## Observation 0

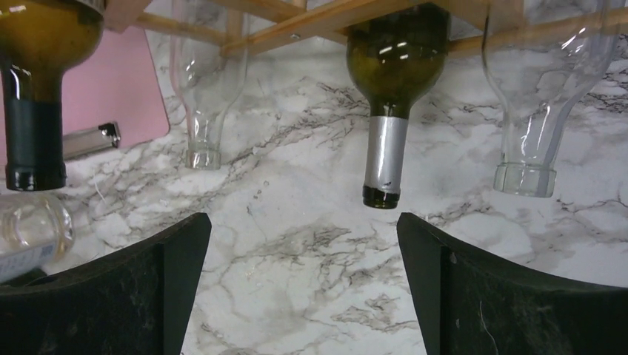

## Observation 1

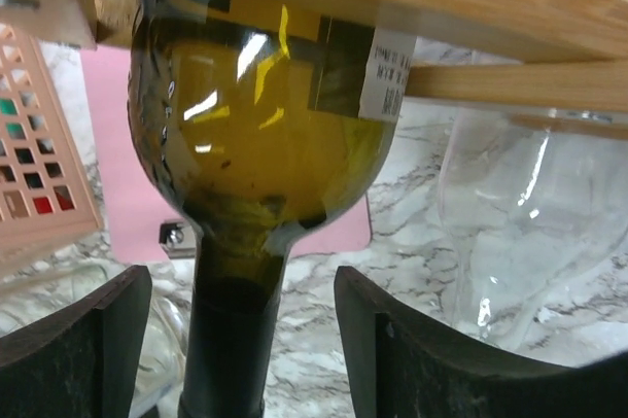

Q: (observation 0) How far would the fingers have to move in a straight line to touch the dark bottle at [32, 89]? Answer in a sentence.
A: The separation between the fingertips and the dark bottle at [32, 89] measures 19 cm.
